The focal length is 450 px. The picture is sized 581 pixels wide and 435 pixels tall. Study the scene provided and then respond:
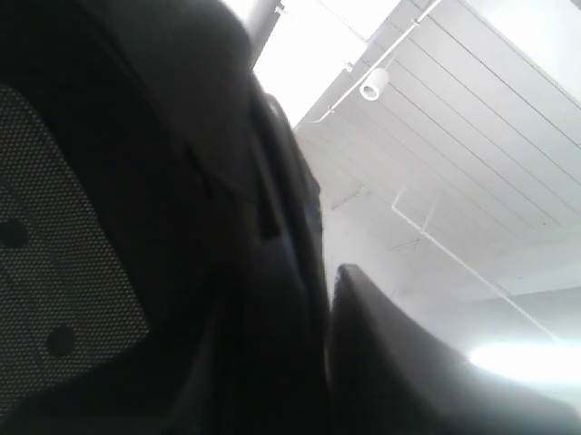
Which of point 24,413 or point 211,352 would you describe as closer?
point 24,413

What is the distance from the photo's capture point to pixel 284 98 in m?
3.593

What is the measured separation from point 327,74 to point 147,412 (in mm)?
3273

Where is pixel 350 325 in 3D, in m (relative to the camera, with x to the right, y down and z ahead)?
(0.013, 0.027, 0.094)

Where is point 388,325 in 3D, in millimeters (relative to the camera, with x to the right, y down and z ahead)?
(19, 24, 84)

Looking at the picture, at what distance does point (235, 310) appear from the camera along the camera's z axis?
9.8cm

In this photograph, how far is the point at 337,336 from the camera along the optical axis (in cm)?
10.7

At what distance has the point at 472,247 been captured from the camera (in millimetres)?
5067

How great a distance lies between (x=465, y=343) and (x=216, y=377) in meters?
5.412

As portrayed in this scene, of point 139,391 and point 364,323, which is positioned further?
point 364,323

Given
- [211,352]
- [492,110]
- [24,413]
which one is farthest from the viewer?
[492,110]

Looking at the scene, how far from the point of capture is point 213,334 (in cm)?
8.0

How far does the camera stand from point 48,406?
5.3 centimetres

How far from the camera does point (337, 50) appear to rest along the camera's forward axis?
2949 mm

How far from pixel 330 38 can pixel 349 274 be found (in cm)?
298.2

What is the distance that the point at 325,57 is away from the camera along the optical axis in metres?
3.055

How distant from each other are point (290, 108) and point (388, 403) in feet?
12.073
